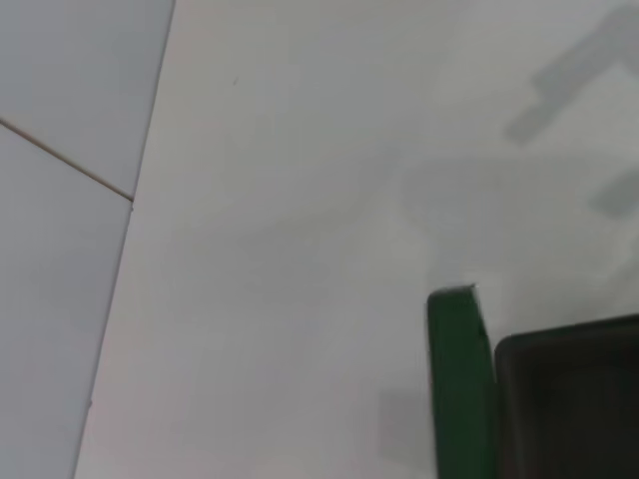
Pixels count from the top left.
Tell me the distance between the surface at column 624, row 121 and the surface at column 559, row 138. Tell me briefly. The surface at column 624, row 121 and the surface at column 559, row 138 are 1.1 inches apart.
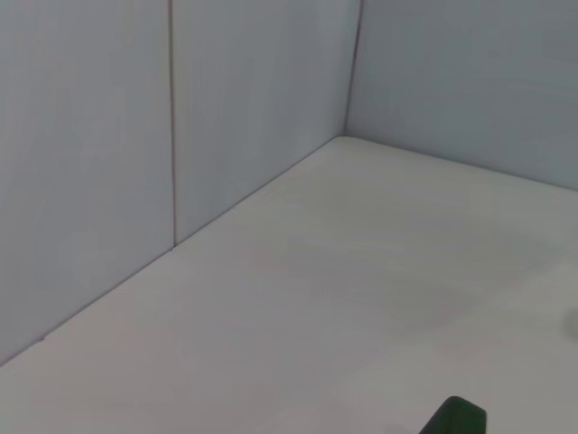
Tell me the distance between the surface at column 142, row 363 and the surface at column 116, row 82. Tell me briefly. The surface at column 142, row 363 and the surface at column 116, row 82 are 7.5 inches apart.
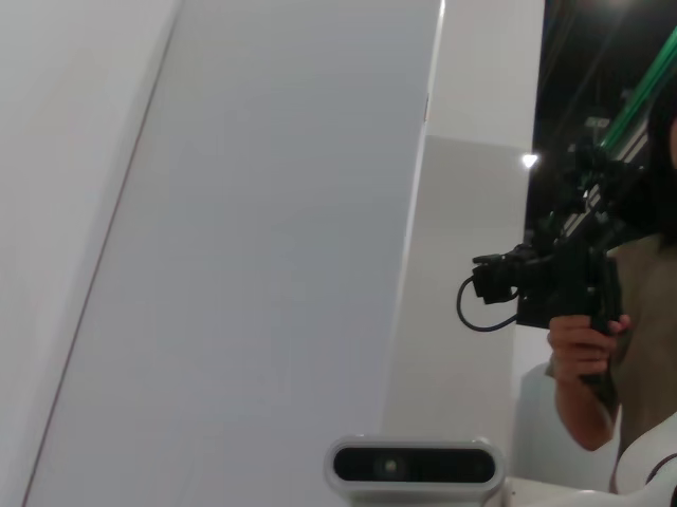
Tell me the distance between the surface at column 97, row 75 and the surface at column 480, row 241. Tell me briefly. The surface at column 97, row 75 and the surface at column 480, row 241 are 48.2 inches apart.
